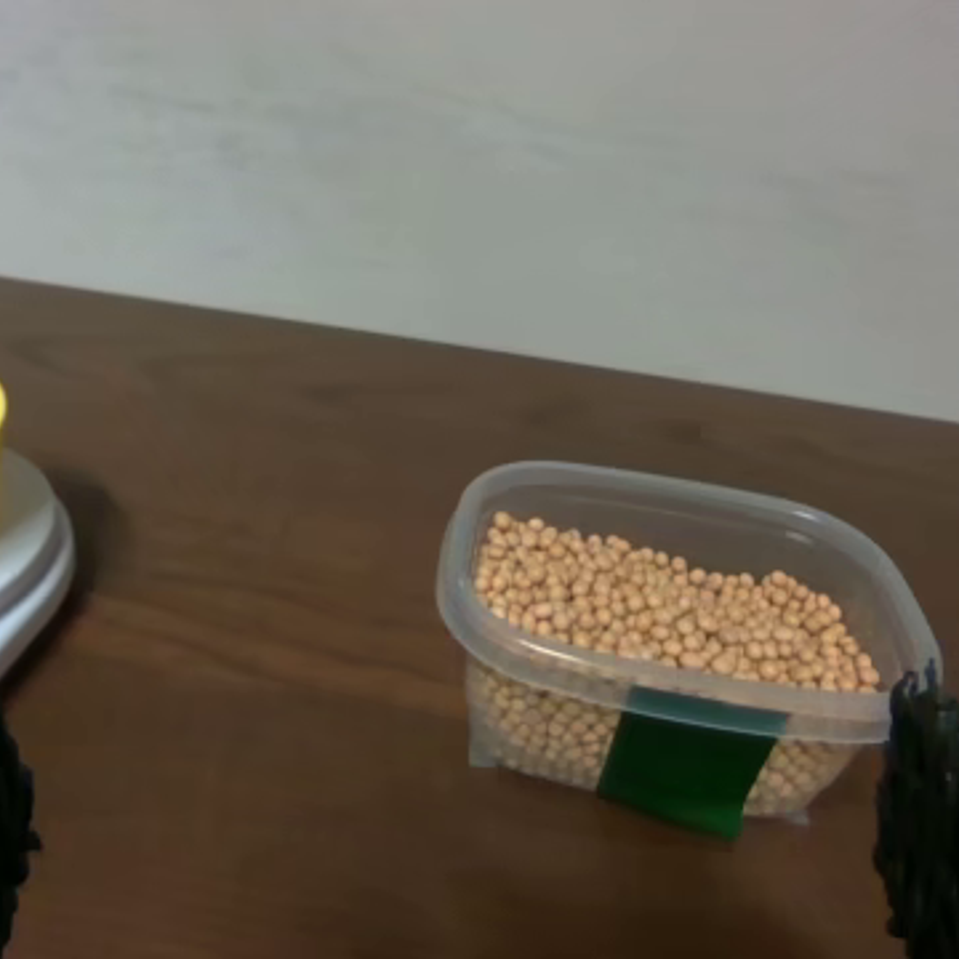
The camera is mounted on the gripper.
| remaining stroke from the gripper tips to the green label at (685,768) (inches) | 5.2 |
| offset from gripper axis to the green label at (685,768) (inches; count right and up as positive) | 3.0, -4.8 |
